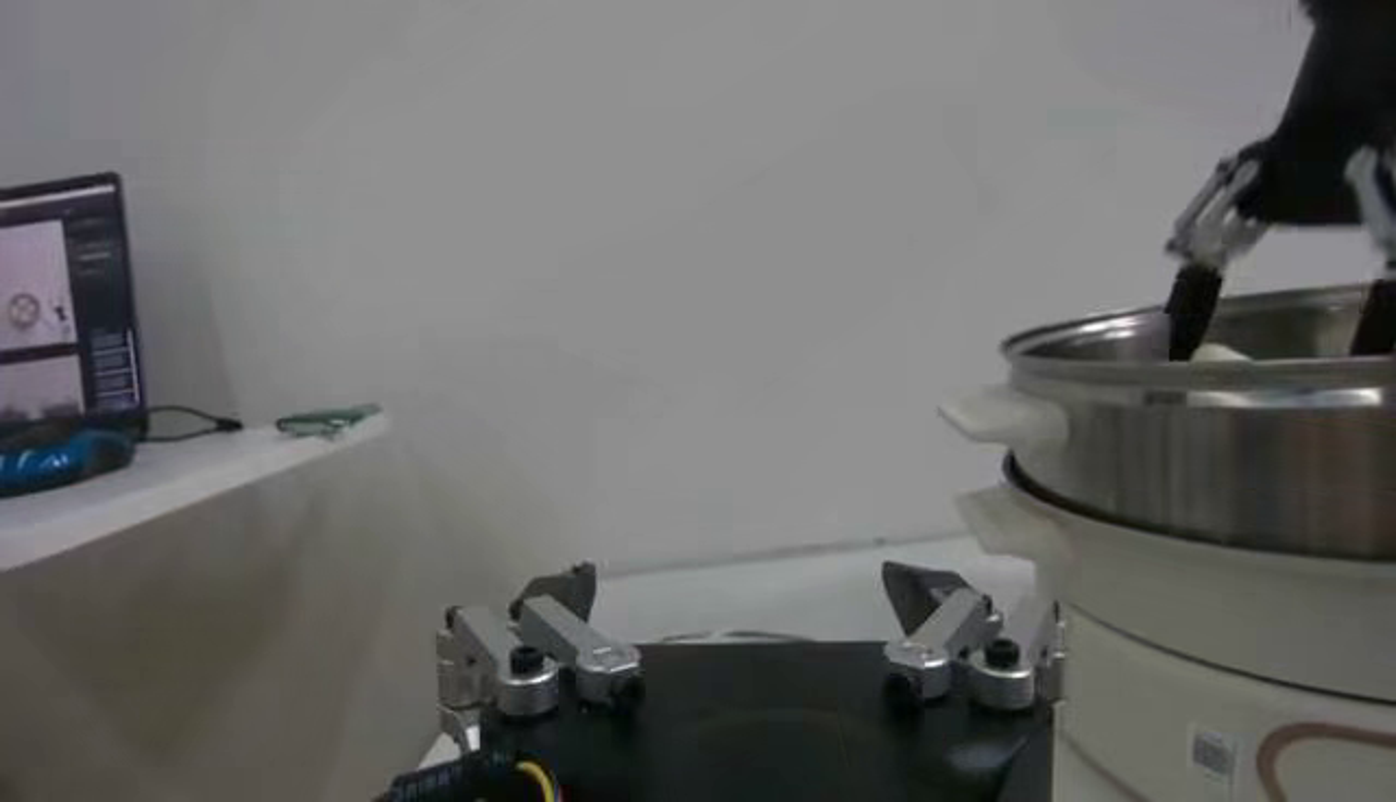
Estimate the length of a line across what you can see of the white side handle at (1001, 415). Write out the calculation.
Real size ≈ 6.6 cm
Endpoints: (946, 403), (1067, 430)
Apparent size = √((1067 − 946)² + (430 − 403)²) = 124 px
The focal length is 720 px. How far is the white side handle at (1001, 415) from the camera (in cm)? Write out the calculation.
Depth = focal length × real size / apparent size = 720 × 6.6 / 124 = 38.3 cm
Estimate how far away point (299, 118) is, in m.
0.72
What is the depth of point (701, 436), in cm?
73.0
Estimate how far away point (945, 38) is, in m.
0.65
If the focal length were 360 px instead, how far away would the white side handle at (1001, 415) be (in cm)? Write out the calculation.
Depth = focal length × real size / apparent size = 360 × 6.6 / 124 = 19.2 cm
